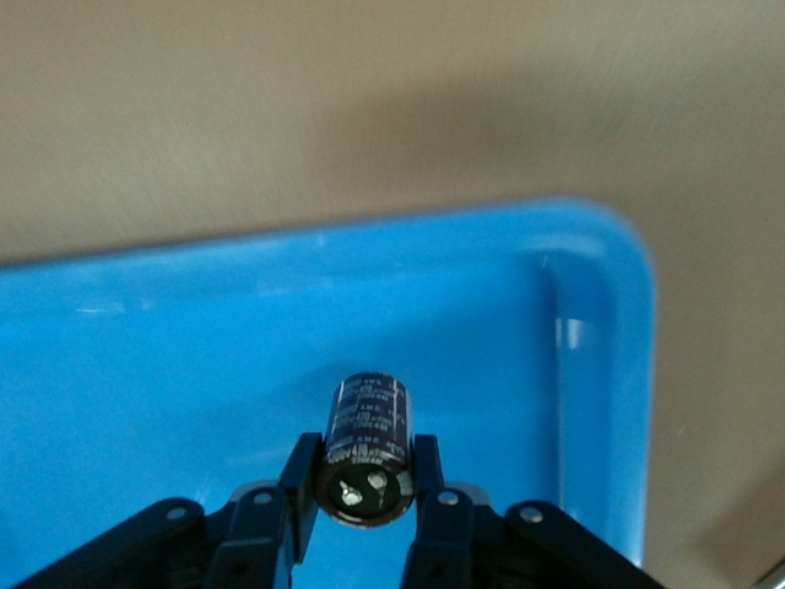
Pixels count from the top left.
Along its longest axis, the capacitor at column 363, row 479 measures 51 mm.
